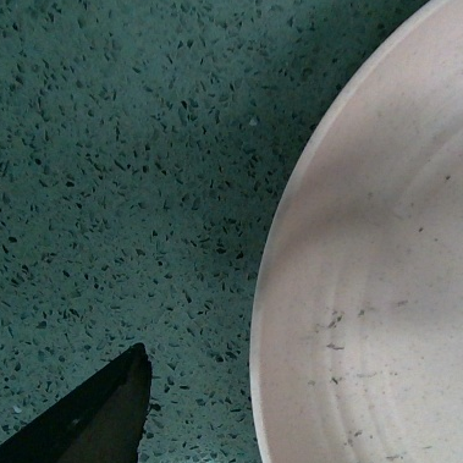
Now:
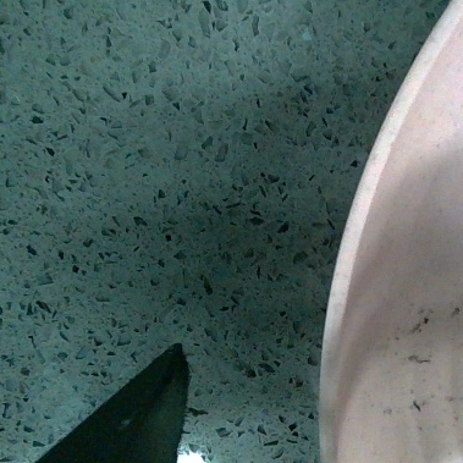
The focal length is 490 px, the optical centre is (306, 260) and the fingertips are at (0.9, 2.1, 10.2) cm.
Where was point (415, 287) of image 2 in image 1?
[330, 296]
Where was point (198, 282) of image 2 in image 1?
[181, 294]
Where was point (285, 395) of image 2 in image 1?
[244, 374]
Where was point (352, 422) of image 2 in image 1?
[283, 388]
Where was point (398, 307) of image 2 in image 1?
[318, 309]
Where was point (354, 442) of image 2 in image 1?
[285, 403]
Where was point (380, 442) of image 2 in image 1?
[306, 405]
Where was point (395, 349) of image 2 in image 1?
[315, 339]
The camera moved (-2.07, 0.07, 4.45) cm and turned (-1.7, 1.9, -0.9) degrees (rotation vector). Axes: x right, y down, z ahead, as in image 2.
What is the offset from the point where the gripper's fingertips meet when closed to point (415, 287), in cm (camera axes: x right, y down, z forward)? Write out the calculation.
Match in image 1: (330, 296)
Lens distortion: small
With the camera's turn undone = (330, 296) rotated by (1.7, -1.9, 0.9) degrees = (313, 282)
Disparity in x = 313 - 415 = -102 px
Pixels from centre = 313 - 306 = 7 px
Depth = (focal length * move right - pixels from centre * move ahead) / disparity = (490 * (-2.07) - 7 * 4.45) / (-102) = (-1014.3 - 31.15) / (-102) = -1045.45 / (-102) = 10.2 cm
Right of the camera = (x - centre x) * depth / focal length = (415 - 306) * 10.2 / 490 = 2.3 cm
Down from the camera = (y - centre y) * depth / focal length = (287 - 260) * 10.2 / 490 = 0.6 cm
From the fingertips = (right, down, depth) - fingertips = (2.3, 0.6, 10.2) - (0.9, 2.1, 10.2) = (1.4, -1.5, 0.0) cm
Would the fingertips close on that exact spot? maybe
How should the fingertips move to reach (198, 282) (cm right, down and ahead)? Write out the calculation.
Match in image 1: (181, 294)
Lens distortion: small
With the camera's turn undone = (181, 294) rotated by (1.7, -1.9, 0.9) degrees = (163, 278)
Disparity in x = 163 - 198 = -35 px
Pixels from centre = 163 - 306 = -143 px
Depth = (focal length * move right - pixels from centre * move ahead) / disparity = (490 * (-2.07) - (-143) * 4.45) / (-35) = (-1014.3 - (-636.35)) / (-35) = -377.95 / (-35) = 10.8 cm
Right of the camera = (x - centre x) * depth / focal length = (198 - 306) * 10.8 / 490 = -2.4 cm
Down from the camera = (y - centre y) * depth / focal length = (282 - 260) * 10.8 / 490 = 0.5 cm
From the fingertips = (right, down, depth) - fingertips = (-2.4, 0.5, 10.8) - (0.9, 2.1, 10.2) = (-3.3, -1.6, 0.6) cm
Would the fingertips close on that exact spot? maybe
